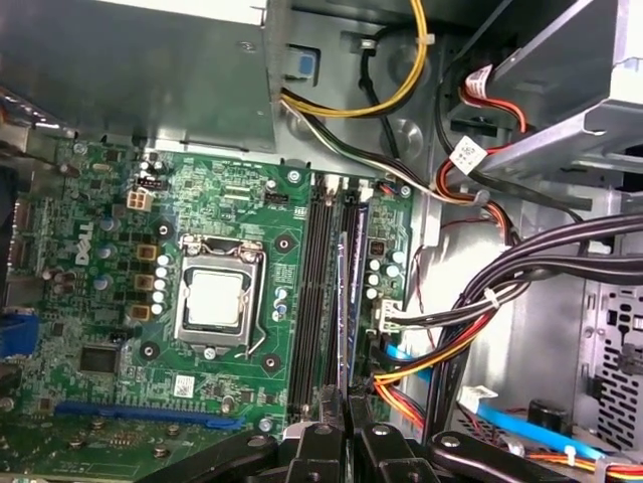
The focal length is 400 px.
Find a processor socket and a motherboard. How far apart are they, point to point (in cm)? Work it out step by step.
Processor socket: at (222, 271), depth ≈ 24.4 cm
Motherboard: at (177, 322), depth ≈ 24.1 cm
Offset in the image plane ≈ 4.1 cm
Depth offset = 24.4 − 24.1 = 0.3 cm
Distance = √(offset in the image plane² + depth offset²) = √(4.1² + 0.3²) = 4.1 cm
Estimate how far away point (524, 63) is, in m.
0.187
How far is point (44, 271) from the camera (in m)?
0.230
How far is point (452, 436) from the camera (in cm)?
9.9
